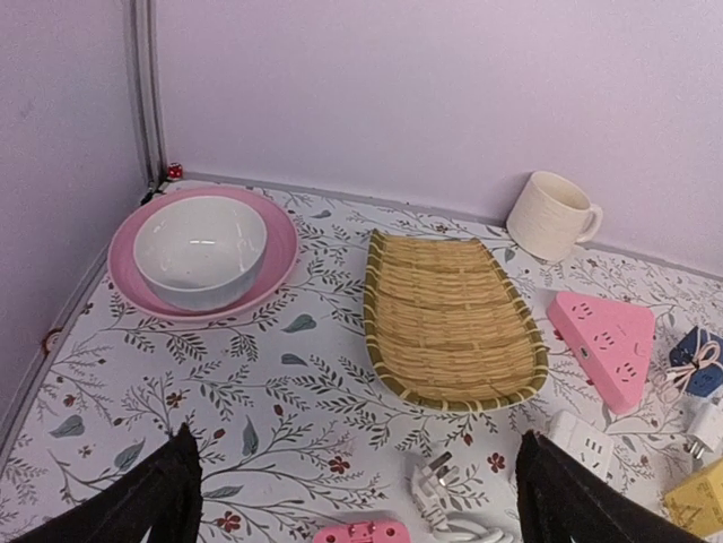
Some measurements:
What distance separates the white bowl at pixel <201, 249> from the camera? It's 13.5 inches away.
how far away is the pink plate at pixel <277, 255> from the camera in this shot About 14.6 inches from the camera.
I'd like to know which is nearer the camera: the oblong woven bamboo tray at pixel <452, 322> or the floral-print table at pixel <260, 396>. The floral-print table, it seems.
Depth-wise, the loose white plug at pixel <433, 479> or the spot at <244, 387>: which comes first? Closer: the loose white plug at pixel <433, 479>
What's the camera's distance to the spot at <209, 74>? Around 16.6 inches.
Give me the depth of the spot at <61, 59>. I'd estimate 10.5 inches.
